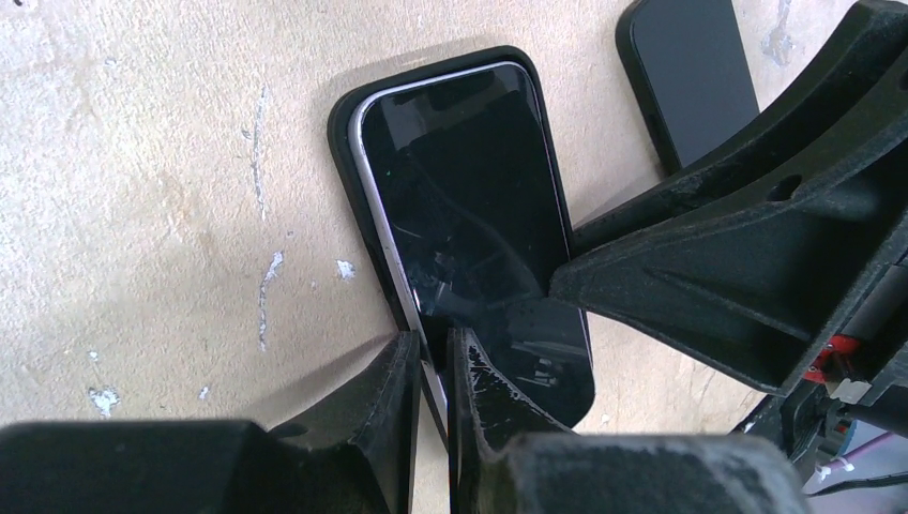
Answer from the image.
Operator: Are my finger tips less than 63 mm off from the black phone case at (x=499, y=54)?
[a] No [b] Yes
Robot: a
